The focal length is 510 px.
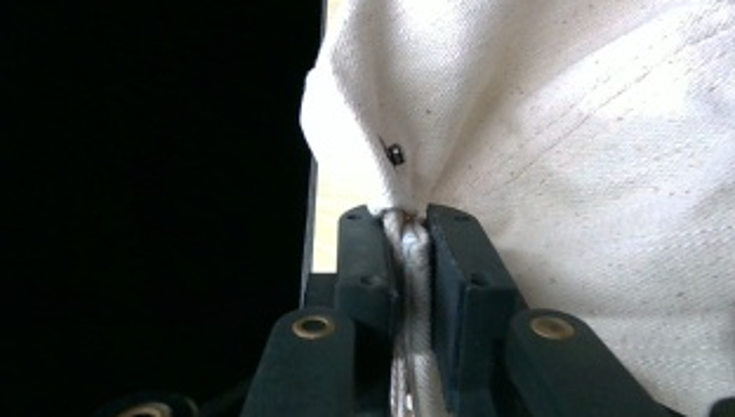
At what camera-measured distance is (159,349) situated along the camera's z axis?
1.12 m

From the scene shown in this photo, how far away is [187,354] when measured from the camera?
1.16m

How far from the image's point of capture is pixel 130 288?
1.07 metres

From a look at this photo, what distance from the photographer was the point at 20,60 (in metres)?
0.92

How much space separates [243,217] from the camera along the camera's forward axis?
3.862ft

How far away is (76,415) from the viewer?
3.475ft

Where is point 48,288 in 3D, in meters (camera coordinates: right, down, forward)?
(-0.631, 0.158, 0.995)

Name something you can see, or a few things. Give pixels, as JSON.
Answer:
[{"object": "bag", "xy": [625, 168]}]

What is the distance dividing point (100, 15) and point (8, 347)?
26.33 inches

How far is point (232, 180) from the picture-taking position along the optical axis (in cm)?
114.9

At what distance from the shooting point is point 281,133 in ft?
3.90

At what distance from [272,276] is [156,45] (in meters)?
0.57

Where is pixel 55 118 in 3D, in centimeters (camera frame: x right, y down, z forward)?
(-59.3, -17.0, 96.0)

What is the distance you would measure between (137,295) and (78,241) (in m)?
0.17

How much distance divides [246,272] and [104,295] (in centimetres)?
30.2
